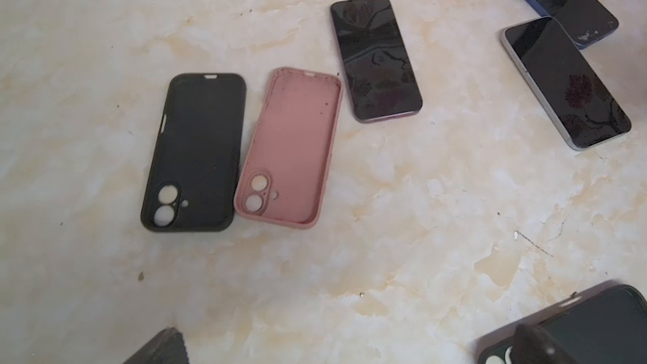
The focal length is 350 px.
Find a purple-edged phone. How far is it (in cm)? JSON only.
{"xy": [375, 60], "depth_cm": 36.5}
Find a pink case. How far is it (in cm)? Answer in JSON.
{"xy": [290, 148], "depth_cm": 32.6}
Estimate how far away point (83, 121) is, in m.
0.331
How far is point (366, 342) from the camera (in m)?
0.264
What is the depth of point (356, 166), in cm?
32.3
